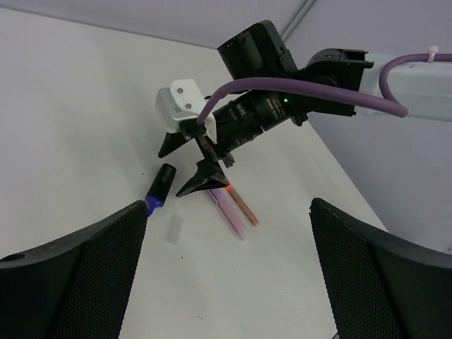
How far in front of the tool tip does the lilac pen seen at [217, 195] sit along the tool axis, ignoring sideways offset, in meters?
The lilac pen seen at [217, 195]: 0.175 meters.
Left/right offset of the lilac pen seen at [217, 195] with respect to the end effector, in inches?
0.7 inches left to line up with the lilac pen seen at [217, 195].
